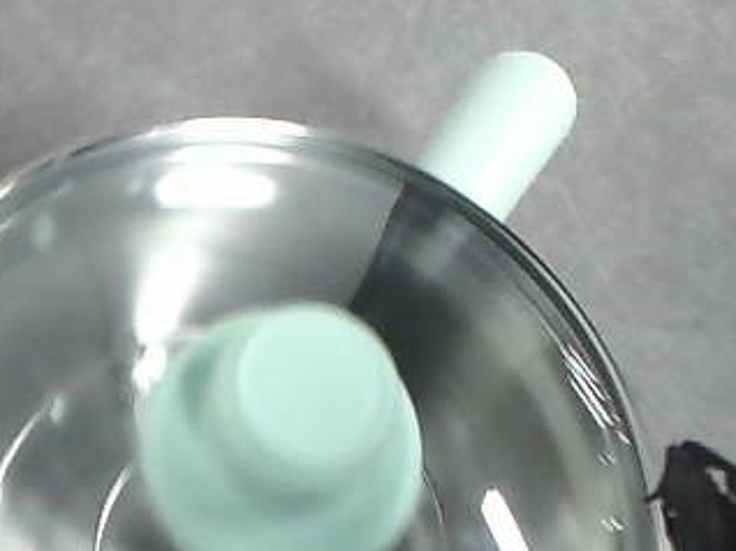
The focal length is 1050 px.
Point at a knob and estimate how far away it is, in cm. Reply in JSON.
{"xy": [281, 447], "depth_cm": 16.1}
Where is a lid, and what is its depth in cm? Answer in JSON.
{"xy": [232, 461], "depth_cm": 16.7}
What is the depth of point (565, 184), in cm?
43.8
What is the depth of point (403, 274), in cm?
23.6
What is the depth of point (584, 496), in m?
0.219
